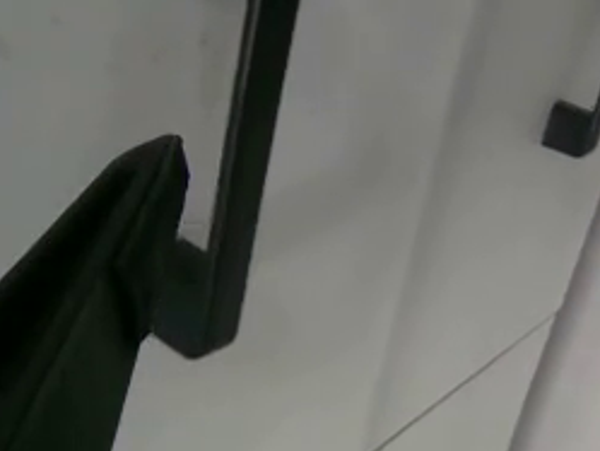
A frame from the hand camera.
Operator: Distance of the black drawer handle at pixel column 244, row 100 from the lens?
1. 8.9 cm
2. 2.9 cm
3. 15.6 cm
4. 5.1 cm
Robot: 3. 15.6 cm
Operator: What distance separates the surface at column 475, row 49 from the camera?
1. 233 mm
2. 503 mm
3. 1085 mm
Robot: 1. 233 mm
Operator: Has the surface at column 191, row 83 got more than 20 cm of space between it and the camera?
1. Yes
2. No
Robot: 2. No
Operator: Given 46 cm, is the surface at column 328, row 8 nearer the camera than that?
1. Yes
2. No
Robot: 1. Yes
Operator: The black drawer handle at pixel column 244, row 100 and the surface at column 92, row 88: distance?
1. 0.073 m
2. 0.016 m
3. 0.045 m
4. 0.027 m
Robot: 4. 0.027 m
